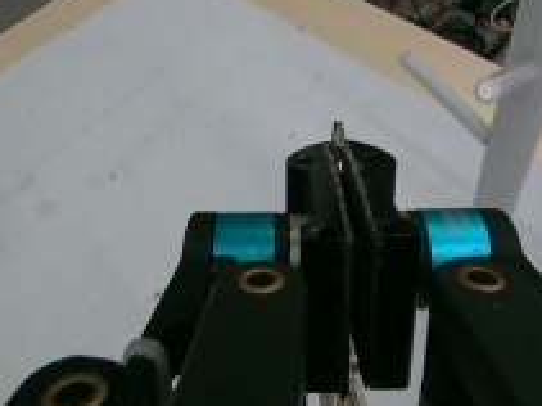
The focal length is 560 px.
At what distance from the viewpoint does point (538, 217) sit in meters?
0.36

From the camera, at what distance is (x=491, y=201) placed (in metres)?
0.27

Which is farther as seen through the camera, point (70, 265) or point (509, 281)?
point (70, 265)

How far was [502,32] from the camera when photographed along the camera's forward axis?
1355mm

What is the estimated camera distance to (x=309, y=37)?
495mm

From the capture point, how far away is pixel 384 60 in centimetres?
47.8

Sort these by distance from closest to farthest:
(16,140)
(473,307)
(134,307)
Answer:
1. (473,307)
2. (134,307)
3. (16,140)

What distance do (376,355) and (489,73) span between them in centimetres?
42.5

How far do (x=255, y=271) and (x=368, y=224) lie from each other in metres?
0.02

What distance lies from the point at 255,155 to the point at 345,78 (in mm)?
104

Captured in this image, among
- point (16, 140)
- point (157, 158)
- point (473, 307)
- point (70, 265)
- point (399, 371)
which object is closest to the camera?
point (473, 307)

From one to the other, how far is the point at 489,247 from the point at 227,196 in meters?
0.34

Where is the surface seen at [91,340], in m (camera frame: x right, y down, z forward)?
(-0.117, 0.089, 0.371)

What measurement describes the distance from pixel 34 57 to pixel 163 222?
257 mm

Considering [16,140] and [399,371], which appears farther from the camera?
[16,140]

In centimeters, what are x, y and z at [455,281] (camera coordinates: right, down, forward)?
(2.3, 1.0, 7.1)

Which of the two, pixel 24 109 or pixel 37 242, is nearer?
pixel 37 242

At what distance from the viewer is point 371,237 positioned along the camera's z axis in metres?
0.08

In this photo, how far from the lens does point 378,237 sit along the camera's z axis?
0.08 meters

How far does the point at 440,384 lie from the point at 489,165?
0.636ft

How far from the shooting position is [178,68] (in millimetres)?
502

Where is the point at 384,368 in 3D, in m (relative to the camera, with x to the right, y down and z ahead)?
(0.017, 0.025, 0.087)

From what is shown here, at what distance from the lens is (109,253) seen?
1.329 ft
